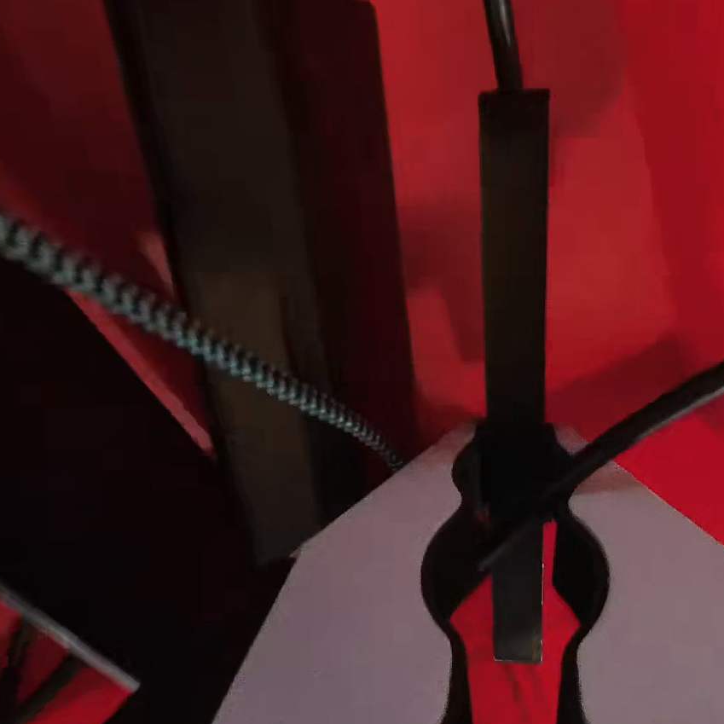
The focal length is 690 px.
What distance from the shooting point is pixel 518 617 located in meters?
0.128

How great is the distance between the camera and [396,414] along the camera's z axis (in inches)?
6.32

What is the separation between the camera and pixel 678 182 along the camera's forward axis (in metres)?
0.158

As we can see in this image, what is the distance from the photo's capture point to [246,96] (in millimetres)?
101

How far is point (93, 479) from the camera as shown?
136 millimetres

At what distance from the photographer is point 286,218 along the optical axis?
10.6 cm

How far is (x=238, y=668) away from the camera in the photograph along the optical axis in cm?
7.9
